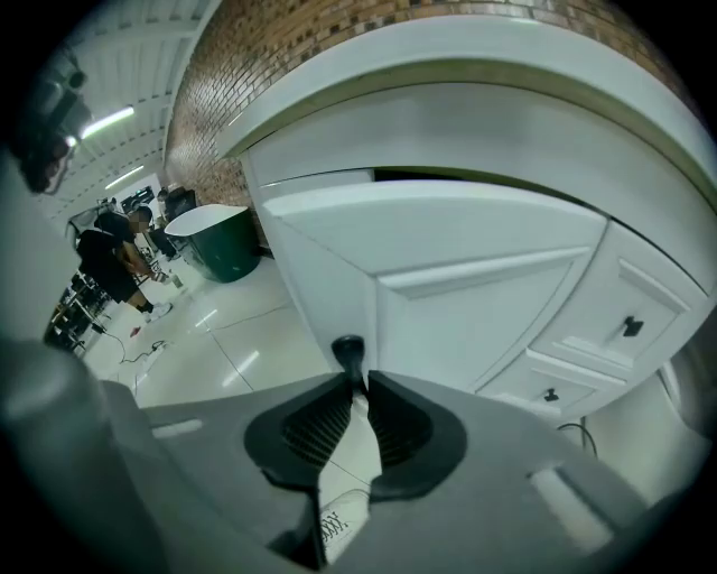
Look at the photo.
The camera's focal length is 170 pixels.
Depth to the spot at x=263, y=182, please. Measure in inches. Roughly 12.2 inches.
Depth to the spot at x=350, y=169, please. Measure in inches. Roughly 8.3 inches.
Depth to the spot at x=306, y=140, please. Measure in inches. Roughly 8.1 inches.
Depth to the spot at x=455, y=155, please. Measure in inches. Roughly 5.3 inches.
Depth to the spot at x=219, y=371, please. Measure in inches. Roughly 26.6 inches.
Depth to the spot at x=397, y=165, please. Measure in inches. Roughly 6.9 inches.
